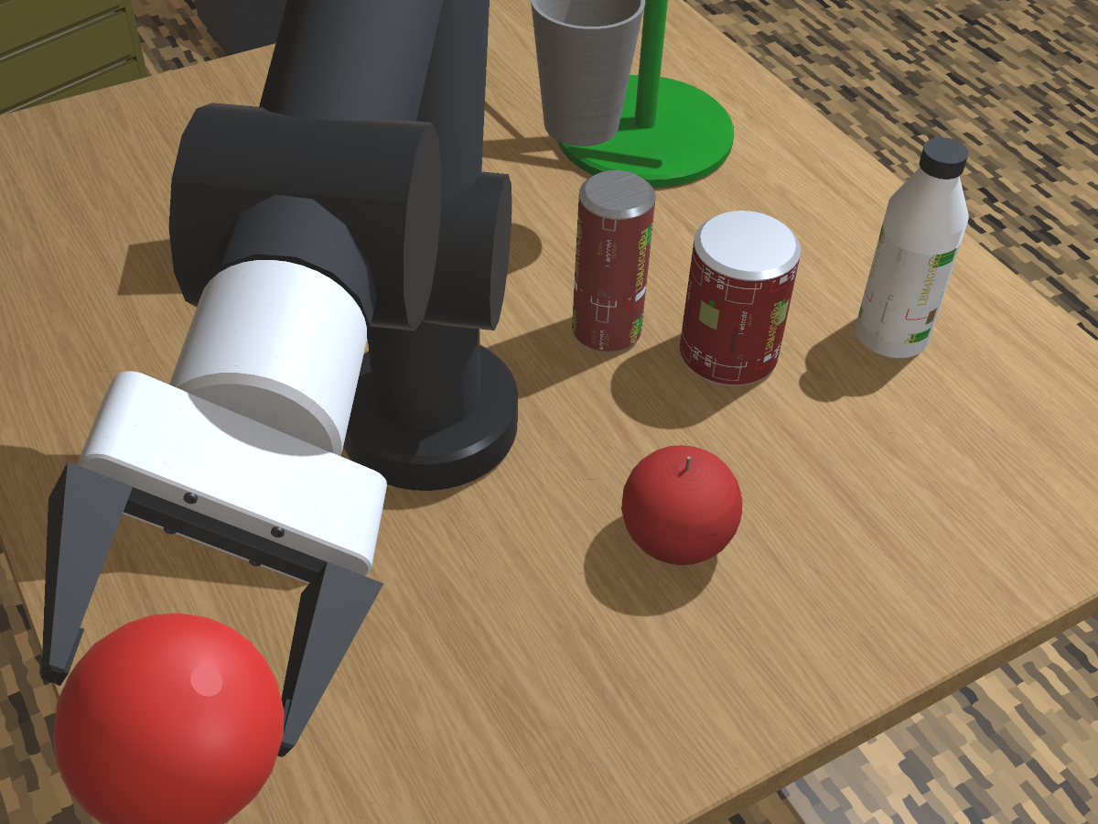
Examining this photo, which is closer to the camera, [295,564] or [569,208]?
[295,564]

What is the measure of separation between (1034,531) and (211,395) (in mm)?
600

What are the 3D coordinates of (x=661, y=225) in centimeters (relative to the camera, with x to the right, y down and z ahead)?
(9.3, -15.5, 109.7)

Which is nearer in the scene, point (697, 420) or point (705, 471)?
point (705, 471)

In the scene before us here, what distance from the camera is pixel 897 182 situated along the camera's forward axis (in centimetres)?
114.6

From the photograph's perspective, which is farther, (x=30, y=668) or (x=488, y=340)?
(x=30, y=668)

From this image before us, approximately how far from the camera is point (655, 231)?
1.09 meters

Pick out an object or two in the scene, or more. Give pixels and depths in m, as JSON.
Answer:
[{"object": "bottle", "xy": [915, 254], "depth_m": 0.923}, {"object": "can", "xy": [738, 297], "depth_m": 0.903}]

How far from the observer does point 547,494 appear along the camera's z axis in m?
0.89

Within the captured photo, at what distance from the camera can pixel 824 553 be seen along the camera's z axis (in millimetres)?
866

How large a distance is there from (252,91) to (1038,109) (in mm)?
1586

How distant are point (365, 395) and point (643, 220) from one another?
0.739 feet

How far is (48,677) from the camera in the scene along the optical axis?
16.65 inches

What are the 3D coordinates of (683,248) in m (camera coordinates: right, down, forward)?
(0.110, -0.133, 1.077)

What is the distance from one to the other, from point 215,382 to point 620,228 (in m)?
0.46

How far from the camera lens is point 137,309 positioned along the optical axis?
101.0 centimetres

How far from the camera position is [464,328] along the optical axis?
32.85 inches

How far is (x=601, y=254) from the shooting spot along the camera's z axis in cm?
91.9
